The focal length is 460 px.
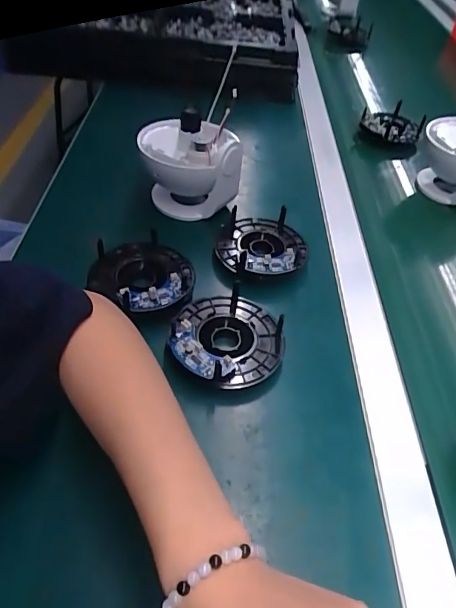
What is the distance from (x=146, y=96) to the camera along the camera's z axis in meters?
0.782

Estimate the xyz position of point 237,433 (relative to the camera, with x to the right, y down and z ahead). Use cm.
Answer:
(0.8, 10.5, 37.0)

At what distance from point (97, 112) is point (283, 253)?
0.474 m

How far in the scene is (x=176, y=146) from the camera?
0.526 meters

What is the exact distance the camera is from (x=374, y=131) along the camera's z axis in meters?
0.724

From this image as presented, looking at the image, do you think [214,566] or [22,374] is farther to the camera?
[22,374]

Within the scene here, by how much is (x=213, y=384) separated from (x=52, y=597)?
179mm

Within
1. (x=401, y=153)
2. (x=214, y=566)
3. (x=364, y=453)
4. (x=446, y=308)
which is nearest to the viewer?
(x=214, y=566)

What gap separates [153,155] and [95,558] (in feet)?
1.265

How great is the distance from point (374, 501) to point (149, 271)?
0.295 m

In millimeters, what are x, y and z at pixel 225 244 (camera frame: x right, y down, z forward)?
(-3, -64, 496)

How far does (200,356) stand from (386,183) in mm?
434

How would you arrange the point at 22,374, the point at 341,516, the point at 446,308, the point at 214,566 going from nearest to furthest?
the point at 214,566 < the point at 22,374 < the point at 341,516 < the point at 446,308

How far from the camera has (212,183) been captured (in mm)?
518

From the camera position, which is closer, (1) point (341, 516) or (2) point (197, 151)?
(1) point (341, 516)

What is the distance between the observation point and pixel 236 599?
0.623ft

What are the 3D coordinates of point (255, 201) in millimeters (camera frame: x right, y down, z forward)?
(36, -136, 606)

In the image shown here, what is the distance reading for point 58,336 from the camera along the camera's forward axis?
10.98 inches

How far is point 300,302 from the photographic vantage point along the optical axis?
0.479m

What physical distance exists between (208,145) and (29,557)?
394mm

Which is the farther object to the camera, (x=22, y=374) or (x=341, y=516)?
(x=341, y=516)

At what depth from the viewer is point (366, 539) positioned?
1.075 ft

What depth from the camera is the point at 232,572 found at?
0.669 feet
